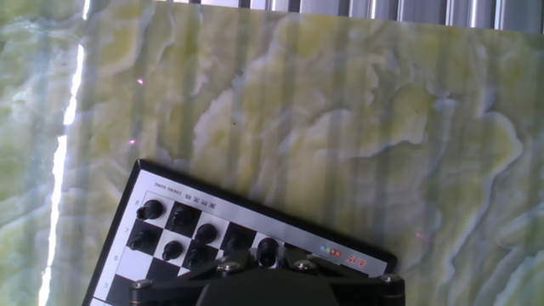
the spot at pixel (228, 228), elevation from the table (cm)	1.6
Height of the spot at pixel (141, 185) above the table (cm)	1.6
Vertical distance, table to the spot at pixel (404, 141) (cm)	0.0
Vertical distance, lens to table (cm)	29.4
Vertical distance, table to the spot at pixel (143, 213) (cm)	2.7
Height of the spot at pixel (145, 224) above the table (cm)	1.7
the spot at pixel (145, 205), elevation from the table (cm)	2.0
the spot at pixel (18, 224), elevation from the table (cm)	0.0
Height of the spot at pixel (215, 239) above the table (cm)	1.6
